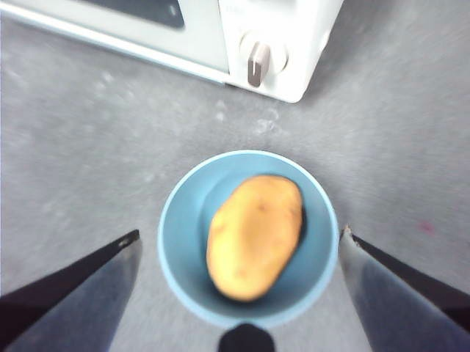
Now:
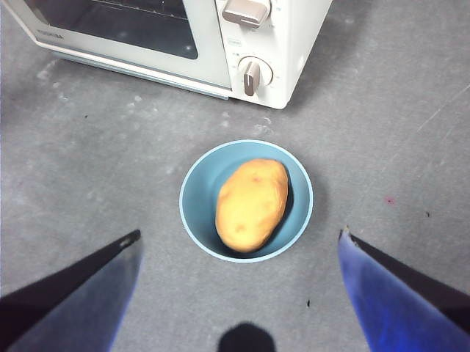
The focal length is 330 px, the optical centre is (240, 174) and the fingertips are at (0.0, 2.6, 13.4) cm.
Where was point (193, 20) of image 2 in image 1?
out of view
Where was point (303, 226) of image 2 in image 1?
[323, 274]
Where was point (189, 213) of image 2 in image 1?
[172, 241]
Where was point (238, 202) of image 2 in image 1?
[237, 239]
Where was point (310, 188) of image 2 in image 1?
[332, 218]
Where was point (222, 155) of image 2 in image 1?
[217, 167]
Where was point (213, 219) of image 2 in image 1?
[203, 250]
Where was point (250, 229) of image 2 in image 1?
[252, 275]
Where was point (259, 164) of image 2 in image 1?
[266, 186]
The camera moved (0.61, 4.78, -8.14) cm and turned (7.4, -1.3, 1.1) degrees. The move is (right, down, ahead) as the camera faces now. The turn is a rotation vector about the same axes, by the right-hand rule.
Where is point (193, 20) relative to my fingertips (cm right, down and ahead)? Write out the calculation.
In image 1: out of view, so can't triangulate
Estimated depth ~ 31.2 cm
Right of the camera = (x - centre x) * depth / focal length = (193 - 240) * 31.2 / 330 = -4.4 cm
Down from the camera = (y - centre y) * depth / focal length = (20 - 174) * 31.2 / 330 = -14.6 cm
From the fingertips = (right, down, depth) - fingertips = (-4.4, -14.6, 31.2) - (0.0, 2.6, 13.4) = (-4.4, -17.2, 17.8) cm
Between the fingers? no
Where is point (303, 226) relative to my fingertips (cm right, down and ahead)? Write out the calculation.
In image 1: (323, 274)
Lens distortion: small
Without the rotation = (323, 274) rotated by (-7.4, 1.3, -1.1) degrees = (338, 322)
Disparity in y = 322 - 226 = 96 px
Pixels from centre = 322 - 174 = 148 px
Depth = (focal length * move down - pixels from centre * move ahead) / disparity = (330 * 4.78 - 148 * (-8.14)) / 96 = (1577.4 - (-1204.72)) / 96 = 2782.12 / 96 = 29.0 cm
Right of the camera ~ 5.4 cm
Down from the camera ~ 4.5 cm
From the fingertips = (right, down, depth) - fingertips = (5.4, 4.5, 29.0) - (0.0, 2.6, 13.4) = (5.4, 1.9, 15.6) cm
Between the fingers? no
